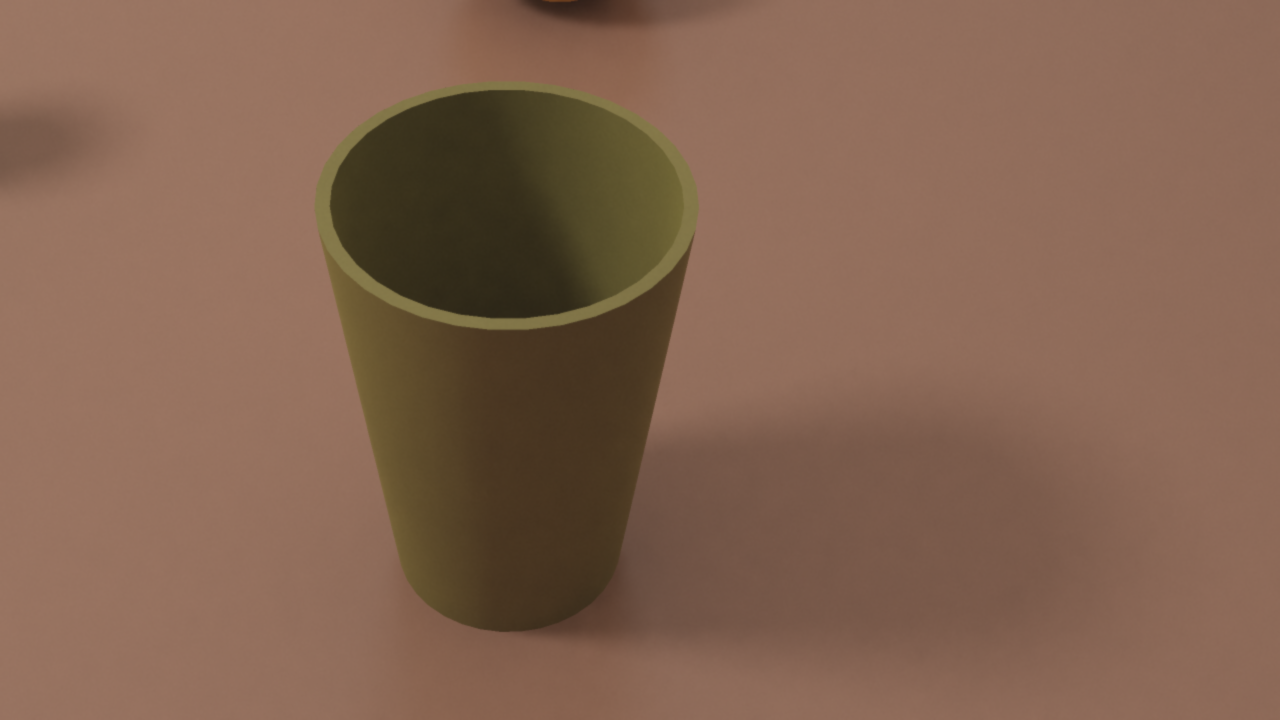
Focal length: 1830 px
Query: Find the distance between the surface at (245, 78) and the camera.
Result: ~56.8 centimetres
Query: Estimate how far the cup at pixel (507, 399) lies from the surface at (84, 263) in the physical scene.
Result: ~20.0 centimetres
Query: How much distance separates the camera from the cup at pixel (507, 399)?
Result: ~35.6 centimetres
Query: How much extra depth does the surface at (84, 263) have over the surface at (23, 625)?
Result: ~8.6 centimetres
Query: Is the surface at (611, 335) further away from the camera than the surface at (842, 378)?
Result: no
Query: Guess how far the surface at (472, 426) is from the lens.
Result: ~36.4 centimetres
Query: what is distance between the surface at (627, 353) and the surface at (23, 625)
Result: ~16.3 centimetres
